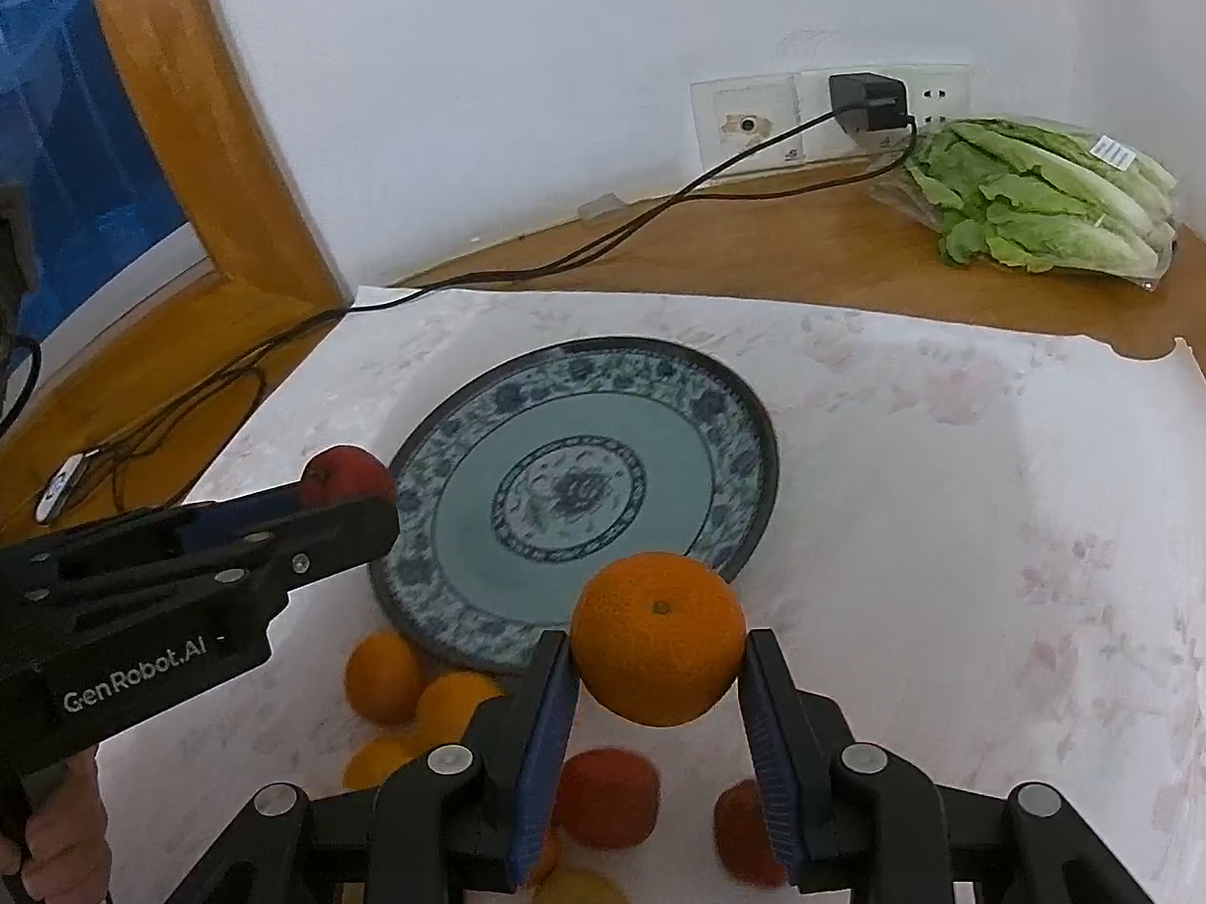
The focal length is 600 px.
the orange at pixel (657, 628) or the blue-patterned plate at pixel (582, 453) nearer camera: orange
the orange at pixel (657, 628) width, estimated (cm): 3.2
